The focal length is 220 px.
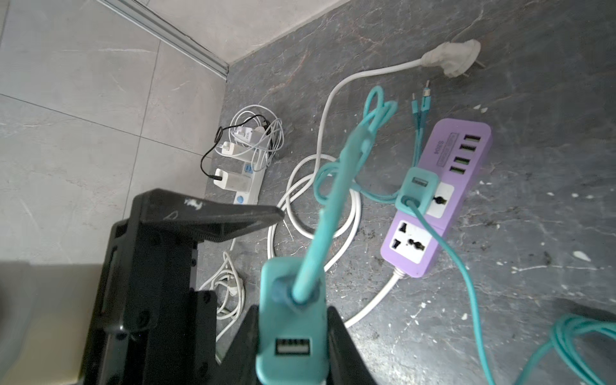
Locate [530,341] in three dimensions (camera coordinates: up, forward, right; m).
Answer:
(-0.121, 0.188, 0.205)

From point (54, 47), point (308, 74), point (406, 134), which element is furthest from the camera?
point (54, 47)

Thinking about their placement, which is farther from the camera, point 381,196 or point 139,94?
point 139,94

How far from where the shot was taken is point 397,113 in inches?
11.66

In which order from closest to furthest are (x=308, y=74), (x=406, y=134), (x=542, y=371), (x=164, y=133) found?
(x=542, y=371) < (x=406, y=134) < (x=308, y=74) < (x=164, y=133)

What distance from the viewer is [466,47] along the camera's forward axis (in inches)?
8.64

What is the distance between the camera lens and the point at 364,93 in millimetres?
336

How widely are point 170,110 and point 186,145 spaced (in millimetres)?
104

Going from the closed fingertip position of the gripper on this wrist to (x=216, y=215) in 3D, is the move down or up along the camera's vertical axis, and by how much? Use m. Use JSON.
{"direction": "up", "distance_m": 0.037}

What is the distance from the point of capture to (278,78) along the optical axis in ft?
1.620

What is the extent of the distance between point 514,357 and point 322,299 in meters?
0.238

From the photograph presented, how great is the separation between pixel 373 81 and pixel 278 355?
352 mm

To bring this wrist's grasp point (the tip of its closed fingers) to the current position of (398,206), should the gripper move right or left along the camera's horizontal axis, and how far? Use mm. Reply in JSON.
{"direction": "right", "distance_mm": 100}

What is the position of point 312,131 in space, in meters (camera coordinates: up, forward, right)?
(0.106, 0.400, 0.031)

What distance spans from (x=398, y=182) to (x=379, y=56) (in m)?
0.186

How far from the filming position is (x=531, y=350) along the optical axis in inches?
7.33

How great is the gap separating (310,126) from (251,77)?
0.939 feet

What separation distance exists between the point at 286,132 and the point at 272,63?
19.1 centimetres

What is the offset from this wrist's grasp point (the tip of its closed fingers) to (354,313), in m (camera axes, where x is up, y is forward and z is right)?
(-0.107, 0.203, 0.083)

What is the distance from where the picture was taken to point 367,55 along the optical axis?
342 mm

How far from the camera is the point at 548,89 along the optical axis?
202 mm

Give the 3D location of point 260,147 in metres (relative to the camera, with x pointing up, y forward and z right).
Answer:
(0.081, 0.422, -0.068)

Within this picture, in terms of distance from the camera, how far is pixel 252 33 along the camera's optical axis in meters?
0.564

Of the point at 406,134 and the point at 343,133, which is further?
the point at 343,133

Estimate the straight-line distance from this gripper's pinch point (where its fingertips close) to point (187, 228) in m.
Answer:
0.091

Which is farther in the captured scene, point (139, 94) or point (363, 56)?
point (139, 94)

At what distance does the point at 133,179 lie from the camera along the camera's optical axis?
0.607m
